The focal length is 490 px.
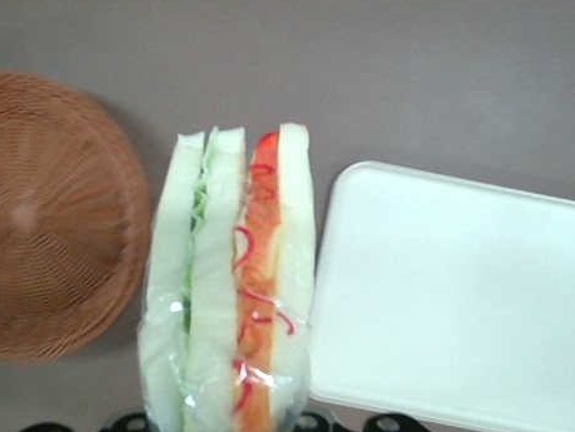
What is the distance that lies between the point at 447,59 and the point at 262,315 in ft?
1.539

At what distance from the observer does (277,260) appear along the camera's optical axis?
0.391ft

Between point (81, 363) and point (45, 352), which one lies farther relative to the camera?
point (81, 363)

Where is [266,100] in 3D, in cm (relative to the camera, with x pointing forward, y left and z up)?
(51.7, 2.3, 12.2)

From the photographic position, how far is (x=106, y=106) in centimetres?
52.1

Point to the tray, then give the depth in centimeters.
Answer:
(493, 302), 52.6 centimeters

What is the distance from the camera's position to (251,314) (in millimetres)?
112

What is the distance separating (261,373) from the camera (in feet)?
0.350

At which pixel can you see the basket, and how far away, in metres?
[9,214], 0.523 metres

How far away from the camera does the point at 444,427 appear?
542mm

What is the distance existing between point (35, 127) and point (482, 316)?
518 millimetres

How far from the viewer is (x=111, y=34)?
514mm

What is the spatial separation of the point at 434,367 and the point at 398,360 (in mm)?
41

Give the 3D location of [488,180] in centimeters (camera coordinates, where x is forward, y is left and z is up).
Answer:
(51.8, -21.3, 3.7)

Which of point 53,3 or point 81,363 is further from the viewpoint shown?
point 81,363

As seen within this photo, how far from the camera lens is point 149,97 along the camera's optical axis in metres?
0.519

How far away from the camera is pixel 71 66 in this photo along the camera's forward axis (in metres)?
0.518

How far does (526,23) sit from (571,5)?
48 mm

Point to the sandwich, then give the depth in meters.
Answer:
(233,315), 0.112 meters
